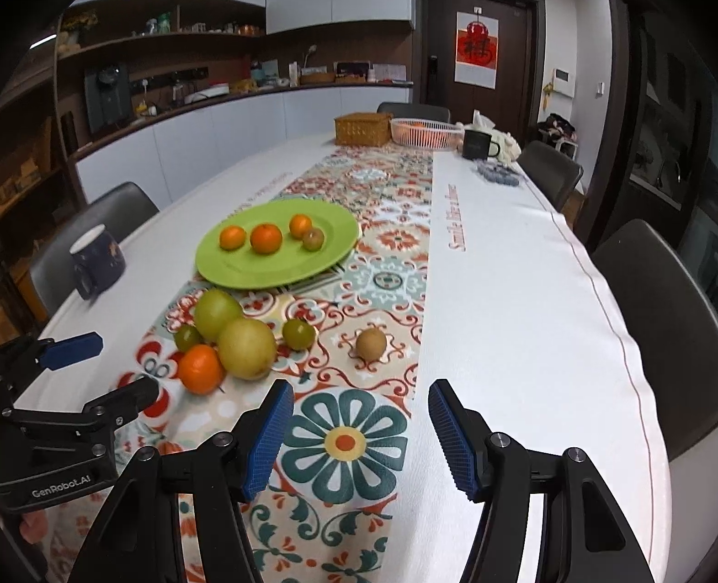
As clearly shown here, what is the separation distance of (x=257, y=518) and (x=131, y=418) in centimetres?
10.3

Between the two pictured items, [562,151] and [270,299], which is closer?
[270,299]

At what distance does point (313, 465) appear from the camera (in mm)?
164

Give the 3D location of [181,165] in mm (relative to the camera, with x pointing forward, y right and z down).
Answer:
(1015, -810, -594)

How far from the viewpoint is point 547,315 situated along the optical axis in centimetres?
26.7

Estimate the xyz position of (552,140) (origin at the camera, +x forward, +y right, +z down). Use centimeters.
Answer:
(139.9, 132.0, -106.6)

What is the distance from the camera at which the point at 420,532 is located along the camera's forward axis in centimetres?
12.6

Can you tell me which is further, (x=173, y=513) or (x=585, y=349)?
(x=585, y=349)

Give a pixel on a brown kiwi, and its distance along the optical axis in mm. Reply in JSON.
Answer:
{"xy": [370, 344], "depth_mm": 220}

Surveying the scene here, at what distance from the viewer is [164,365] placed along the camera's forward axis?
221mm

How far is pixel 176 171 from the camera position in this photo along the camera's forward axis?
100.0cm

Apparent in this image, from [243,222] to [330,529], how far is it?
0.403 metres

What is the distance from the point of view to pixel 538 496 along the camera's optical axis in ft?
0.434

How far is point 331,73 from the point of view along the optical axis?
1568 mm

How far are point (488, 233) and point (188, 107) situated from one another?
1368 millimetres

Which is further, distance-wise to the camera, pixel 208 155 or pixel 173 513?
pixel 208 155

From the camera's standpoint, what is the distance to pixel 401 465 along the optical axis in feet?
0.537

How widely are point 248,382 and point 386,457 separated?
0.126 metres
